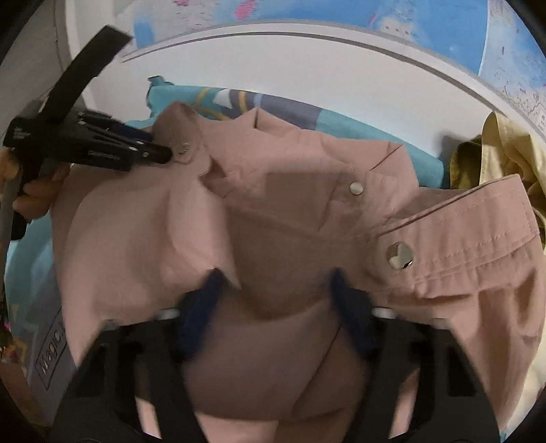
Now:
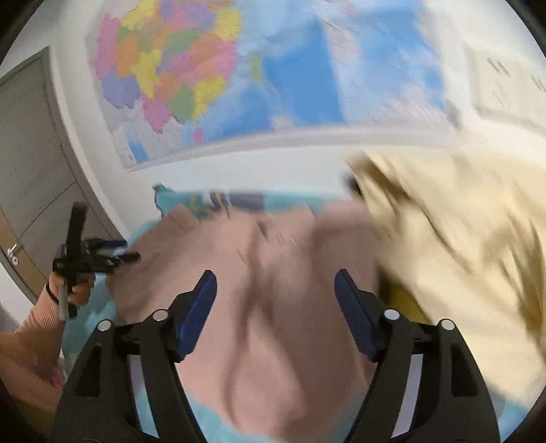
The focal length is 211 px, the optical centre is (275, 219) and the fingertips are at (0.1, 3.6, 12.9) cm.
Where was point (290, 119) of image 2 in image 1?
[411, 30]
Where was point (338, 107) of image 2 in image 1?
[479, 56]
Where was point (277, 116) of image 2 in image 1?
[393, 18]
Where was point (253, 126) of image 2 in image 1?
[345, 16]
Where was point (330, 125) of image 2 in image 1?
[460, 68]
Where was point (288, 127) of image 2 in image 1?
[402, 39]
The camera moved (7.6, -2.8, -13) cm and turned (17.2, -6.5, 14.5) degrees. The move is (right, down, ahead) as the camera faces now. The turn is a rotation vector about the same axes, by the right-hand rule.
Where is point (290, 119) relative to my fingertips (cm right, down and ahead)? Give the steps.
Same point in image 1: (411, 30)
Lens distortion: too large to triangulate
Depth by eye ≈ 27.2 cm
Right of the camera ≈ 2.2 cm
Down from the camera ≈ -14.1 cm
From the fingertips = (right, down, depth) - fingertips = (2.2, -14.1, 27.2) - (0.1, 3.6, 12.9) = (2.1, -17.7, 14.3) cm
Between the fingers? no
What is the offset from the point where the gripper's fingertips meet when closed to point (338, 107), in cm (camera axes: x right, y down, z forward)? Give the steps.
Same point in image 1: (479, 56)
Lens distortion: too large to triangulate
Depth by eye ≈ 23.1 cm
Right of the camera ≈ 7.9 cm
Down from the camera ≈ -14.2 cm
From the fingertips = (right, down, depth) - fingertips = (7.9, -14.2, 23.1) - (0.1, 3.6, 12.9) = (7.8, -17.8, 10.2) cm
Between the fingers? no
